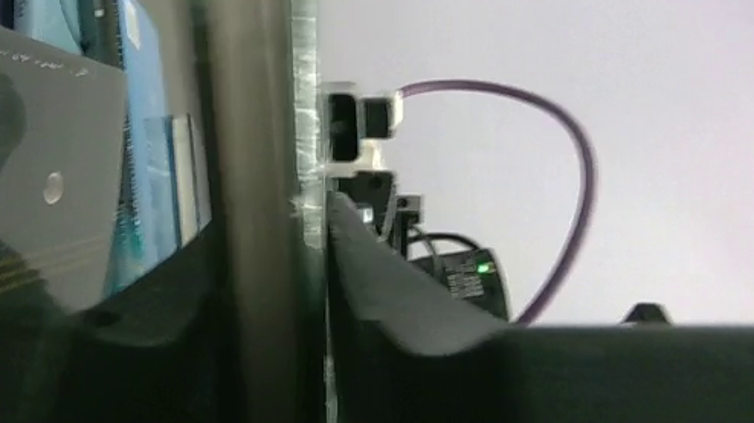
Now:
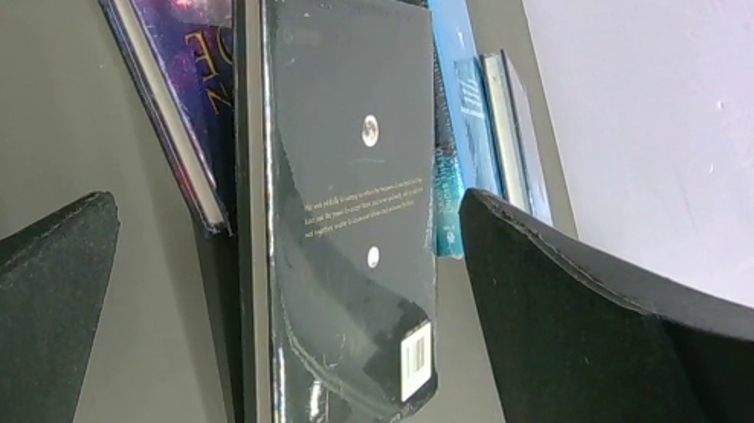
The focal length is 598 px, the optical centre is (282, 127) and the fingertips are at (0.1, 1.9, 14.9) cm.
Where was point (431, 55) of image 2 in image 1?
[122, 115]
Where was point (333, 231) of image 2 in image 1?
[2, 293]
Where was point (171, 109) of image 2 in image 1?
out of view
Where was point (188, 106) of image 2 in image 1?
out of view
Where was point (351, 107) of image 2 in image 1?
[35, 164]
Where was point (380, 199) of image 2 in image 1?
[57, 258]
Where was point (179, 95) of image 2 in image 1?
out of view
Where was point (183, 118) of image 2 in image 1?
out of view
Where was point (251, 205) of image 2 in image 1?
out of view
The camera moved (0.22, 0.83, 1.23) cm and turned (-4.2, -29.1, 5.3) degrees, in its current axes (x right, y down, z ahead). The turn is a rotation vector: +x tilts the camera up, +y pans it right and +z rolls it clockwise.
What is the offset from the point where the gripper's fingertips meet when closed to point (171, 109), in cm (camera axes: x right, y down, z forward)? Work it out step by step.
Same point in image 1: out of view, so can't triangulate
Estimated depth ≈ 23.5 cm
Right of the camera = (x - centre x) × depth / focal length = (171 - 282) × 23.5 / 598 = -4.4 cm
Down from the camera = (y - centre y) × depth / focal length = (109 - 127) × 23.5 / 598 = -0.7 cm
Offset = (right, down, depth) - fingertips = (-4.4, -0.7, 23.5) - (0.1, 1.9, 14.9) = (-4.5, -2.6, 8.6) cm
Is that point where the fingertips would close? no
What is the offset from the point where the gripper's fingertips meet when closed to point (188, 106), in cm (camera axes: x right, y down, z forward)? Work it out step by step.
Same point in image 1: out of view, so can't triangulate
Estimated depth ≈ 23.6 cm
Right of the camera = (x - centre x) × depth / focal length = (188 - 282) × 23.6 / 598 = -3.7 cm
Down from the camera = (y - centre y) × depth / focal length = (106 - 127) × 23.6 / 598 = -0.8 cm
Offset = (right, down, depth) - fingertips = (-3.7, -0.8, 23.6) - (0.1, 1.9, 14.9) = (-3.8, -2.7, 8.7) cm
Is that point where the fingertips would close? no
